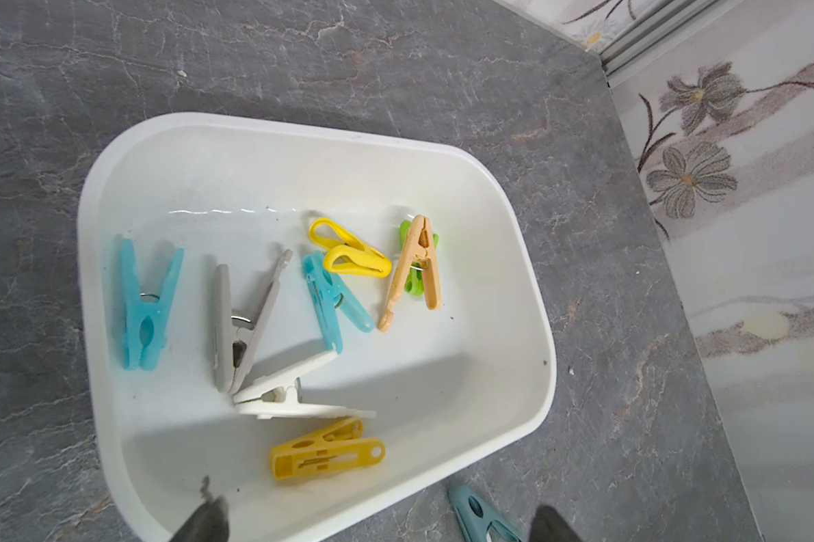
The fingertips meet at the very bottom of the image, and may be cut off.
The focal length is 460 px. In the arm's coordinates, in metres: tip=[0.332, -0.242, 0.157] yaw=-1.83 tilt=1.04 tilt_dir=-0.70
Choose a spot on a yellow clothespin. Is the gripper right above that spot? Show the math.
Yellow clothespin: pixel (351, 257)
Going straight down, the gripper lands at: (179, 502)
Offset right in the image ≈ 0.067 m
Offset up in the image ≈ 0.117 m
Image right, in the arm's axes = (cos(yaw), sin(yaw)) = (cos(-1.83), sin(-1.83)) = (-0.256, -0.967)
Image up, in the arm's axes = (-sin(yaw), cos(yaw)) = (0.967, -0.256)
Move = offset right · image right + offset up · image up = 0.067 · (-0.256, -0.967) + 0.117 · (0.967, -0.256) = (0.096, -0.095) m
Goal = tip + move = (0.332, -0.242) + (0.096, -0.095) = (0.428, -0.337) m
Distance to move = √(0.096² + (-0.095)²) = 0.135 m
Lined up (within 0.02 m)? 0.135 ≥ 0.02, so no
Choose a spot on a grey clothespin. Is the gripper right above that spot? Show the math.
Grey clothespin: pixel (237, 337)
Going straight down, the gripper lands at: (179, 502)
Offset right in the image ≈ 0.011 m
Offset up in the image ≈ 0.068 m
Image right, in the arm's axes = (cos(yaw), sin(yaw)) = (cos(-1.83), sin(-1.83)) = (-0.256, -0.967)
Image up, in the arm's axes = (-sin(yaw), cos(yaw)) = (0.967, -0.256)
Move = offset right · image right + offset up · image up = 0.011 · (-0.256, -0.967) + 0.068 · (0.967, -0.256) = (0.063, -0.028) m
Goal = tip + move = (0.332, -0.242) + (0.063, -0.028) = (0.395, -0.270) m
Distance to move = √(0.063² + (-0.028)²) = 0.069 m
Lined up (within 0.02 m)? 0.069 ≥ 0.02, so no
